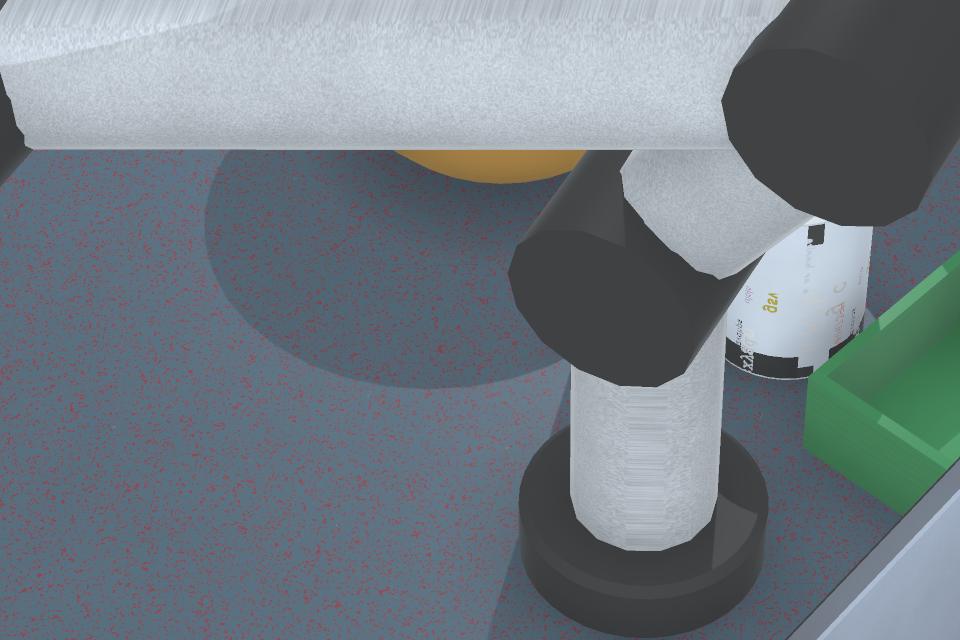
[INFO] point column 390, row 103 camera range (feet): 4.5
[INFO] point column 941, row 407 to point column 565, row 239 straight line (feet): 1.0
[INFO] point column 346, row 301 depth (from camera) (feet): 5.6
